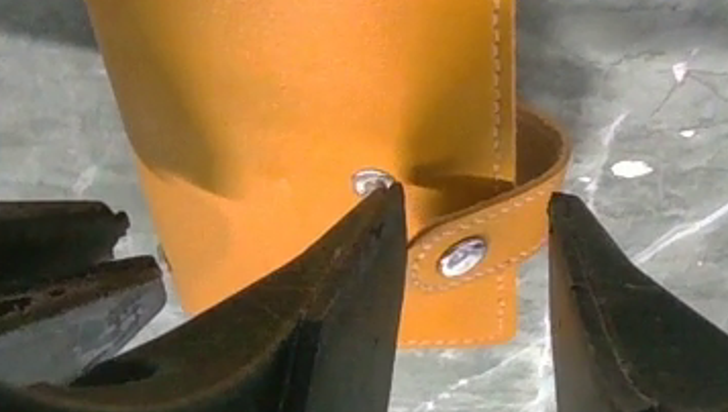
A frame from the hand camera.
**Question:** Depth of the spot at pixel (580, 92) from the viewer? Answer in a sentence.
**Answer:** From the viewpoint of this photo, the spot at pixel (580, 92) is 17.4 cm away.

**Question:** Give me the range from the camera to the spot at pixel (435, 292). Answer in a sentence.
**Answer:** The distance between the camera and the spot at pixel (435, 292) comes out to 16.9 cm.

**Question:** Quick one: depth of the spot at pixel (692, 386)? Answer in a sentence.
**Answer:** The picture puts the spot at pixel (692, 386) at a depth of 6.8 cm.

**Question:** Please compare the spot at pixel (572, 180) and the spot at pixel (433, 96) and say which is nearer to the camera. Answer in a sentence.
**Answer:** Between the spot at pixel (572, 180) and the spot at pixel (433, 96), the one closer to the camera is the spot at pixel (433, 96).

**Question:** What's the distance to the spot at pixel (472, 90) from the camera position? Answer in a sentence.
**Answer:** From the lens, the spot at pixel (472, 90) is about 14.1 cm away.

